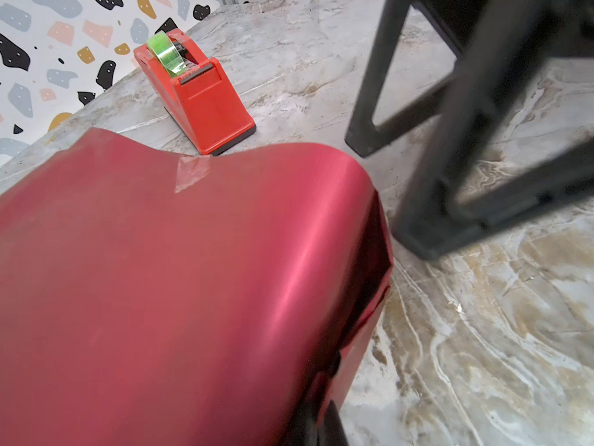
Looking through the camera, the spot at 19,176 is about 15.9 in away.
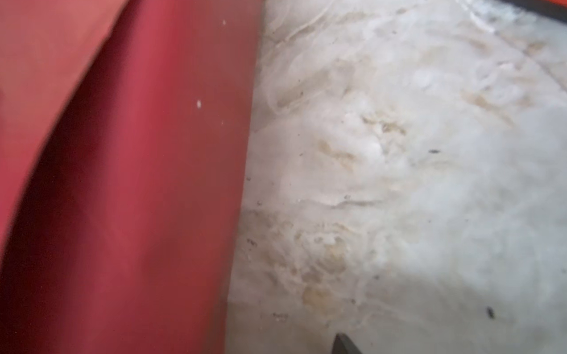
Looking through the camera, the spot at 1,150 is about 2.1 in away.
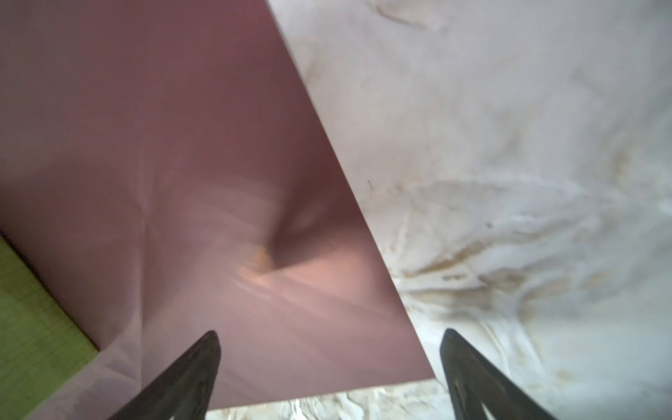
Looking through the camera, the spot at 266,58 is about 3.3 in away.
